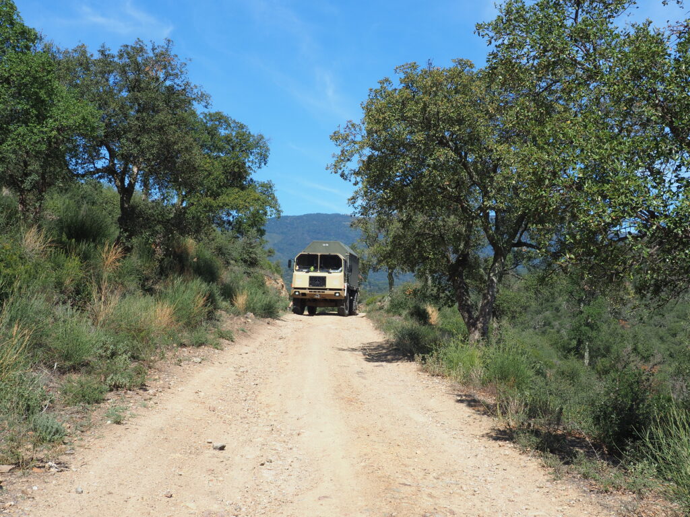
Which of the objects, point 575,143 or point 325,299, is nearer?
point 575,143

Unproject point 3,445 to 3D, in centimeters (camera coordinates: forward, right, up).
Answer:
(441, -329, -180)

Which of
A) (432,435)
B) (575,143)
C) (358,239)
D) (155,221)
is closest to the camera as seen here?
(575,143)

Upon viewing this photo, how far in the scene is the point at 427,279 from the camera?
17781 mm

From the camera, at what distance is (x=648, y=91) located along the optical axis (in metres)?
5.42

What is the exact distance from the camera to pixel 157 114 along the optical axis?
12.9 m

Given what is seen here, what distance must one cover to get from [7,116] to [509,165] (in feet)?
32.5

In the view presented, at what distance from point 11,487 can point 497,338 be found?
1107 cm

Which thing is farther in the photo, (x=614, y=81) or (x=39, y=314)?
(x=39, y=314)

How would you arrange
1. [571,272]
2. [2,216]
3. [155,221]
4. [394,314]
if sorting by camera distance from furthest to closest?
1. [394,314]
2. [155,221]
3. [2,216]
4. [571,272]

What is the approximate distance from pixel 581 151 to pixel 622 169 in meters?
0.70

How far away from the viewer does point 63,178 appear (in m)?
12.3

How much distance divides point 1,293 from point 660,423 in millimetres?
9515

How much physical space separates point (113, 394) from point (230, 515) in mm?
3729

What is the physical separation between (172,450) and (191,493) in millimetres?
1096

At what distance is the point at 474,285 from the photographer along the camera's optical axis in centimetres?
1731

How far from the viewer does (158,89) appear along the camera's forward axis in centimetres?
1330

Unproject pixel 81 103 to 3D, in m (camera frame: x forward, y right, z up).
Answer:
(10.27, -5.89, 3.47)

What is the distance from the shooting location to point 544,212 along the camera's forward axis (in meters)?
6.28

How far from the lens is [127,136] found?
40.9 ft

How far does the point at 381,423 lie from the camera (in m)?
6.85

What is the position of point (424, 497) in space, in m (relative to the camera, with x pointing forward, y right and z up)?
(4.42, 0.77, -2.31)

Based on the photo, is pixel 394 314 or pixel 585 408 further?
pixel 394 314
